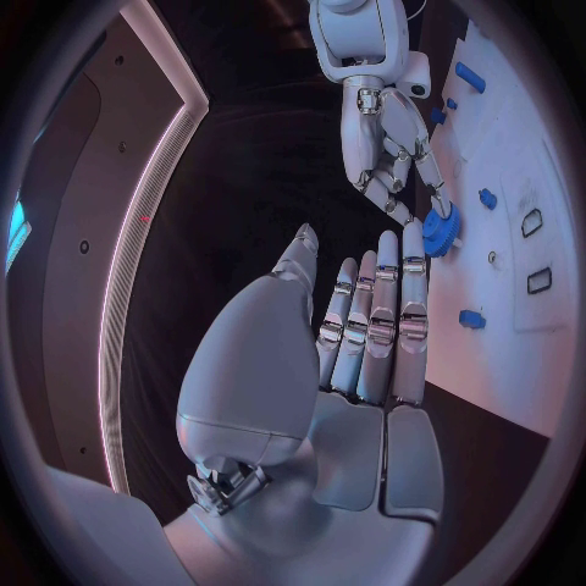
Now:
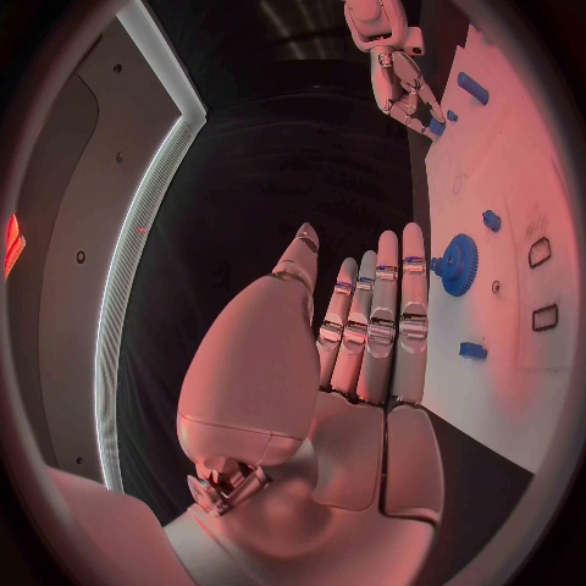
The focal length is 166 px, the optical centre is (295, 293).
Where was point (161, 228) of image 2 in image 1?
[165, 217]
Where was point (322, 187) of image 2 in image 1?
[326, 174]
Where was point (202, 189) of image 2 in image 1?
[205, 178]
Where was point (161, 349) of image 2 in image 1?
[165, 336]
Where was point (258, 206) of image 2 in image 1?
[261, 193]
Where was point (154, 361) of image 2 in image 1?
[158, 349]
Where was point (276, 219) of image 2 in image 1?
[280, 205]
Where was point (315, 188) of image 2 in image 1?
[318, 175]
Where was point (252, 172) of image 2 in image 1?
[255, 160]
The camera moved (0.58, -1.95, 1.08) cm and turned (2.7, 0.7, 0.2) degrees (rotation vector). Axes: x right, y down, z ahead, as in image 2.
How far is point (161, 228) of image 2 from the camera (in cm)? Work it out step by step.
Match in image 1: (165, 217)
Lens distortion: too large to triangulate
Estimated depth ≈ 98.2 cm
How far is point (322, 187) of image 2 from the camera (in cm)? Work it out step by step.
Match in image 1: (326, 174)
Lens distortion: too large to triangulate
Estimated depth ≈ 70.1 cm
